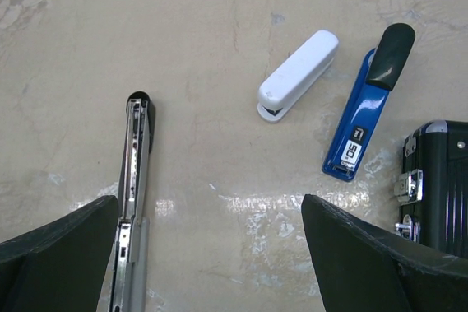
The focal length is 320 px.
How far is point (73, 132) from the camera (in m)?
0.396
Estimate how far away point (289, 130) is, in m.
0.350
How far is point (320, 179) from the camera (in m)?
0.333
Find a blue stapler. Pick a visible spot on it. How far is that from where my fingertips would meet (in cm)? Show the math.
Where the fingertips would meet: pixel (208, 202), depth: about 14.9 cm
Blue stapler: pixel (382, 64), depth: about 29.0 cm
Forward = object depth - fingertip depth = 29.0 - 14.9 = 14.1 cm
Right of the fingertips: about 15.7 cm
Down from the fingertips: about -10.8 cm
Total distance = sqrt(forward^2 + right^2 + down^2) = sqrt(14.1^2 + 15.7^2 + (-10.8)^2) = 23.7 cm
